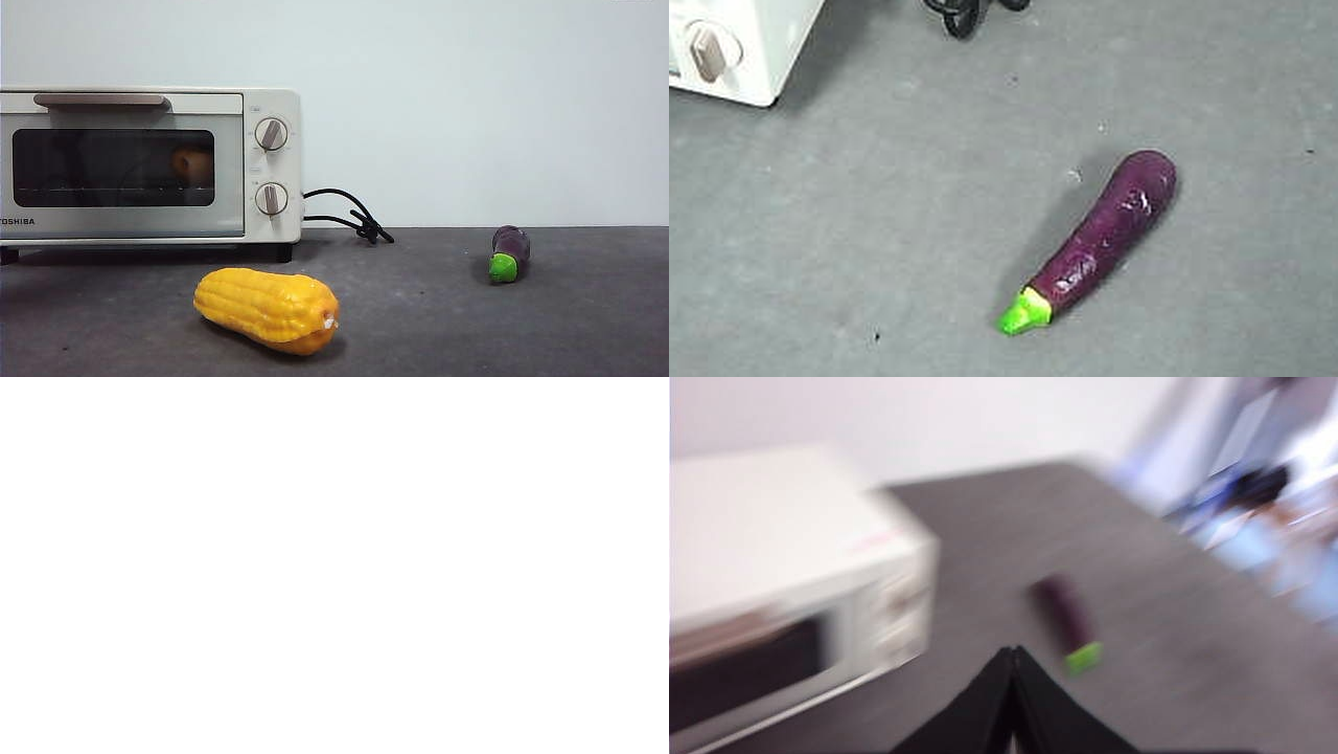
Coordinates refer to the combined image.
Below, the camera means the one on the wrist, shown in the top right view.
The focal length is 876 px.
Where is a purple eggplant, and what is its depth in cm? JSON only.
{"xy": [1101, 239], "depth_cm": 54.8}
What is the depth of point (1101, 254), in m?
0.547
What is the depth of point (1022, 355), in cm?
54.0
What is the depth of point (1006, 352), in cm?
54.0
